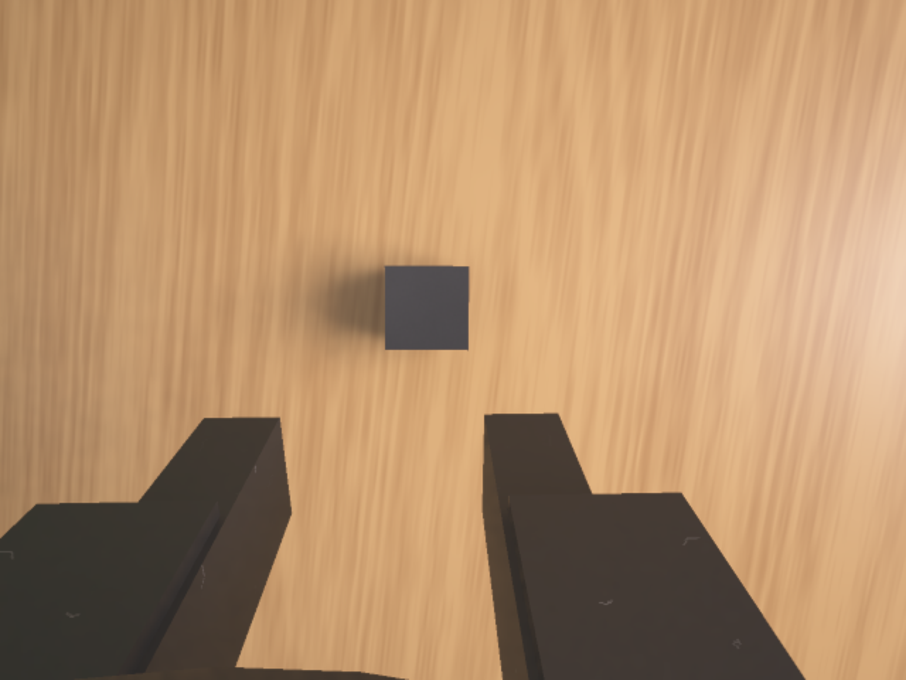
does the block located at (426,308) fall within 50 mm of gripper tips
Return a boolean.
False

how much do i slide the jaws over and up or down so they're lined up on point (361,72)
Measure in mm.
Left 17 mm / up 76 mm

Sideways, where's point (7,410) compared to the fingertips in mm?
Left 161 mm

